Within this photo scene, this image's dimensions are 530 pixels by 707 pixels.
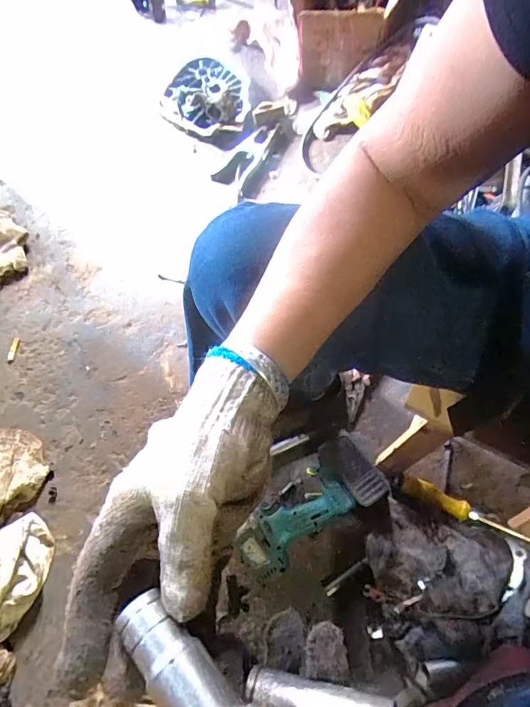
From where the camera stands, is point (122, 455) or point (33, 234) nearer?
point (122, 455)

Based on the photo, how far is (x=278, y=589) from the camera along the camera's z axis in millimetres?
644

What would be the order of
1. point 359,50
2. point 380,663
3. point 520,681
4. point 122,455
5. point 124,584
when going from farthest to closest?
point 359,50 > point 122,455 > point 380,663 > point 520,681 > point 124,584

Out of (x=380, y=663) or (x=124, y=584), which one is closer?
(x=124, y=584)

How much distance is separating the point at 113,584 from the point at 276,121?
34.53 inches

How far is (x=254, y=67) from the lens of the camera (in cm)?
89.4

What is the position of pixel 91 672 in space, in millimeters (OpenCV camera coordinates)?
(-87, 160, 216)

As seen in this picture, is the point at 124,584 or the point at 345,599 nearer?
the point at 124,584

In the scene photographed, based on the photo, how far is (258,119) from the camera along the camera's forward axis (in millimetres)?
874

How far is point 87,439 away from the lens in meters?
0.746

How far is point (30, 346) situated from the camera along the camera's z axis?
81.2cm

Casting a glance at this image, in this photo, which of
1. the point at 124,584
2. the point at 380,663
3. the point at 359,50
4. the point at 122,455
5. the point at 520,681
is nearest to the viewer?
the point at 124,584

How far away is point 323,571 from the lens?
65.1 cm

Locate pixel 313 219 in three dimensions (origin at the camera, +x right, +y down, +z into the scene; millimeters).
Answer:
(32, -89, 283)

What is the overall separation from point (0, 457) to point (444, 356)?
0.717 metres

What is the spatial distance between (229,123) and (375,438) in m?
0.691

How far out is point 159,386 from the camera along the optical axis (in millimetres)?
773

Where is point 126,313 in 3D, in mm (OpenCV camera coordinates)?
(-266, -77, 825)

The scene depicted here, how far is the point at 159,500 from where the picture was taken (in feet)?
0.727

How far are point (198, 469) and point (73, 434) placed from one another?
0.609m

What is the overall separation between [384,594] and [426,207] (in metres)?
0.550

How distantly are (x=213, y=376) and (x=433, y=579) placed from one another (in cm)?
52.7

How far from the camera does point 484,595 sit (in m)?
0.581
